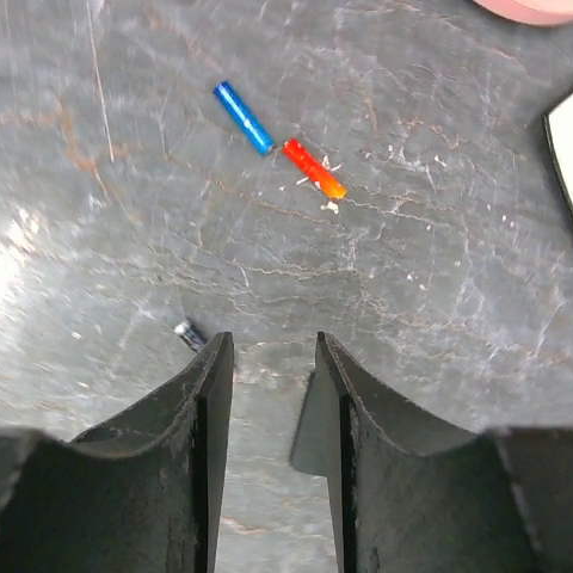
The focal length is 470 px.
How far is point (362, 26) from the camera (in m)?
0.271
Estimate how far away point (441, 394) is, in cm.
29.3
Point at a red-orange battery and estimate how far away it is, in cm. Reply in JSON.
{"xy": [294, 149], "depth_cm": 25.5}
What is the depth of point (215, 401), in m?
0.119
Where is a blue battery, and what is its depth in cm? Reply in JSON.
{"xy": [225, 92], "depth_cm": 24.5}
